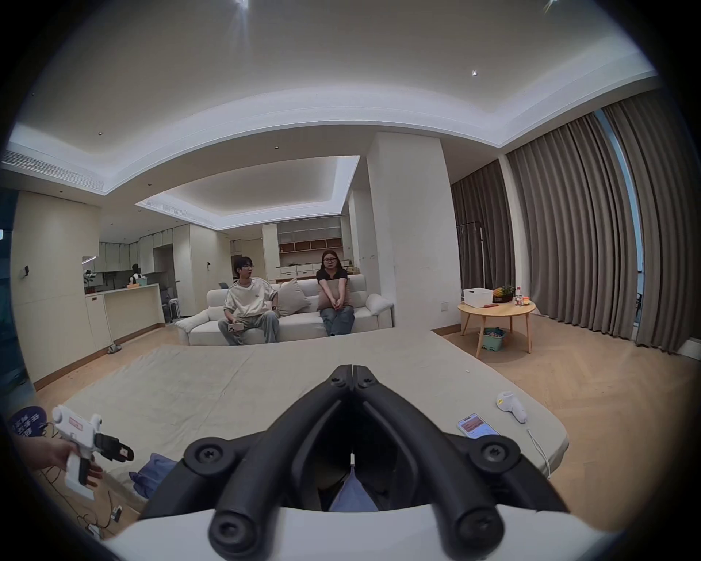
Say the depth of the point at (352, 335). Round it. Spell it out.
One hundred thirty centimetres
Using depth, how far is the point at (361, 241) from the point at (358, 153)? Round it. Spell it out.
One hundred eighty-seven centimetres
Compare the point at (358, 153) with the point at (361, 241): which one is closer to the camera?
The point at (358, 153)
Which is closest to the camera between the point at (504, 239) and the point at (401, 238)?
The point at (401, 238)
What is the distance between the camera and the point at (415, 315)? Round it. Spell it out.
Two hundred thirteen centimetres
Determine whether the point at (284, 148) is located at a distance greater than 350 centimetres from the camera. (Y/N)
N
